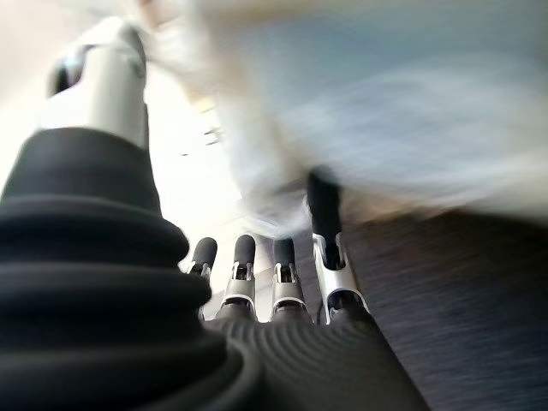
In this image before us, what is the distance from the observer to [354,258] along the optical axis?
347mm

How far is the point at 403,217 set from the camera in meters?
0.329
